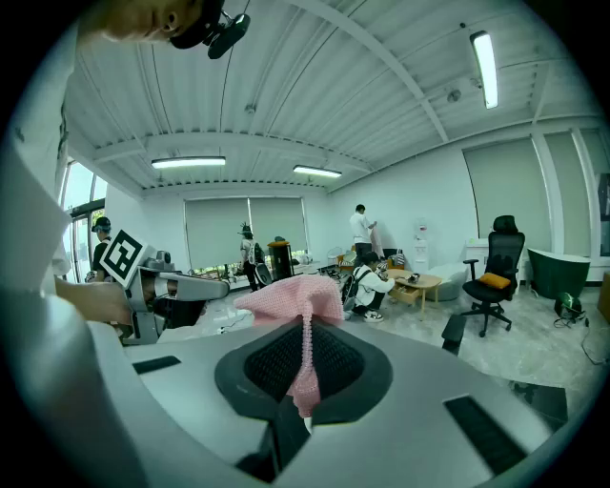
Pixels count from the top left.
Question: Estimate how far from the lens the surface at x=402, y=259 is. Give it in m.
Answer: Roughly 2.93 m

Question: Estimate how far from the lens the surface at x=438, y=257 is. Give it in m.
Answer: Roughly 2.32 m

Question: Estimate how far from the lens the surface at x=205, y=151 is. Give it in m.
Answer: Roughly 1.93 m

Question: Estimate how far from the lens the surface at x=326, y=206 is. Give it in m.
Answer: Roughly 4.77 m

